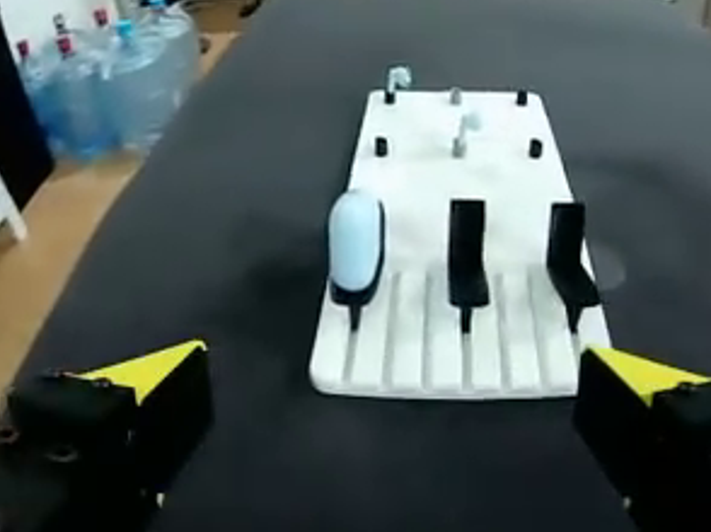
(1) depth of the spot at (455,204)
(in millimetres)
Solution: 281 mm
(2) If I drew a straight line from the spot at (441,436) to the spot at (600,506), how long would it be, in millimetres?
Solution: 84 mm
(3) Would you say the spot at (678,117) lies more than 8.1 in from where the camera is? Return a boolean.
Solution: true
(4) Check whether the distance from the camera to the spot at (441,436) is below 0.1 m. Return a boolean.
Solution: false
